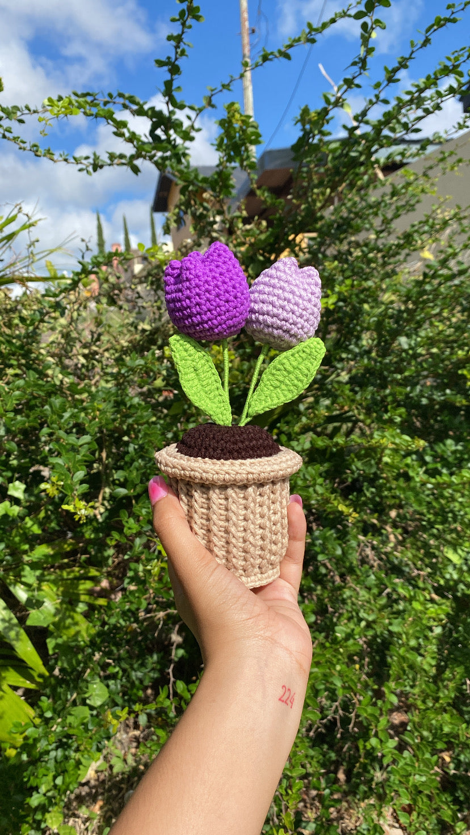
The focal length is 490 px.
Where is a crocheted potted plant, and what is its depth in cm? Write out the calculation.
Position in the image: (220, 447)
Endpoints: (227, 247), (238, 575)
Apparent size = √((238 - 227)² + (575 - 247)²) = 328 px
True size ≈ 17.9 cm
Distance from the camera = focal length · true size / apparent size = 490 · 17.9 / 328 = 26.7 cm
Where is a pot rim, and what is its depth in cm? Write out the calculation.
Position in the image: (228, 467)
Endpoints: (156, 463), (298, 468)
Apparent size = √((298 - 156)² + (468 - 463)²) = 142 px
True size ≈ 7.2 cm
Distance from the camera = focal length · true size / apparent size = 490 · 7.2 / 142 = 24.8 cm
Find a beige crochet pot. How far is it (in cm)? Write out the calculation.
Position in the image: (236, 507)
Endpoints: (175, 443), (280, 560)
Apparent size = √((280 - 175)² + (560 - 443)²) = 157 px
True size ≈ 8.3 cm
Distance from the camera = focal length · true size / apparent size = 490 · 8.3 / 157 = 25.9 cm
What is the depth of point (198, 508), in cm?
25.8
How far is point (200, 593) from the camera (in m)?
0.23
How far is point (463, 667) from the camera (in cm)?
34.0
